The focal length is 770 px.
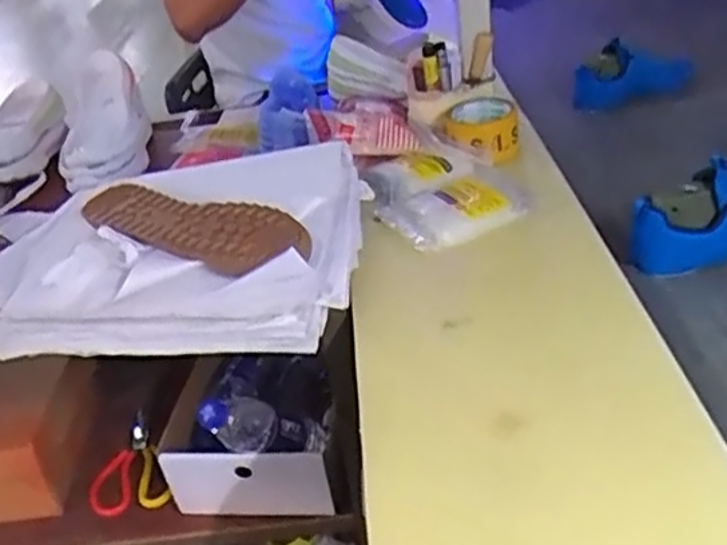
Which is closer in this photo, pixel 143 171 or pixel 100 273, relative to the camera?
pixel 100 273

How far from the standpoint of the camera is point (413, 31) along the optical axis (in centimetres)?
156.5

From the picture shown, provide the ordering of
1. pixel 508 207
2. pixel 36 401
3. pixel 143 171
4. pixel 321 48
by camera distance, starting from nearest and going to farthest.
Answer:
pixel 508 207
pixel 36 401
pixel 143 171
pixel 321 48

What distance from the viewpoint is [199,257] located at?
31.06 inches

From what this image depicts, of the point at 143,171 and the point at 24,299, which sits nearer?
the point at 24,299

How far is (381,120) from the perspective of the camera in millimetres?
1083

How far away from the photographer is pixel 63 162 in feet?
3.478

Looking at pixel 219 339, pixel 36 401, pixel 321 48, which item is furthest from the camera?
pixel 321 48

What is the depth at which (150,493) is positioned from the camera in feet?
3.213

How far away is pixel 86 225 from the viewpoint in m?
0.894

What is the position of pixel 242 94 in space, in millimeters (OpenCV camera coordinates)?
(-261, -384, 1665)

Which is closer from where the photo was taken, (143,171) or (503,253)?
(503,253)

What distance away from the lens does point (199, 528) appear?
37.44 inches

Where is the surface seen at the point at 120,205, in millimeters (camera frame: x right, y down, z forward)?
(-283, -79, 901)

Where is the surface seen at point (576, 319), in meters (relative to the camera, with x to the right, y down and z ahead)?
(0.188, 0.042, 0.682)

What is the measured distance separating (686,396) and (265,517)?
56.1 centimetres

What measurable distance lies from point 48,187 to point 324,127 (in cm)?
38.8

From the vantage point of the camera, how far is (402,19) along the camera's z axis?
1.561 m

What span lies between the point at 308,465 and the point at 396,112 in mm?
528

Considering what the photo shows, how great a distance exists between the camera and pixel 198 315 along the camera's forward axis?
2.475 feet

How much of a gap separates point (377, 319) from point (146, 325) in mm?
228

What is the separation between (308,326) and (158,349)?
151 millimetres

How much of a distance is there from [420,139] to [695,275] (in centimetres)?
39.6
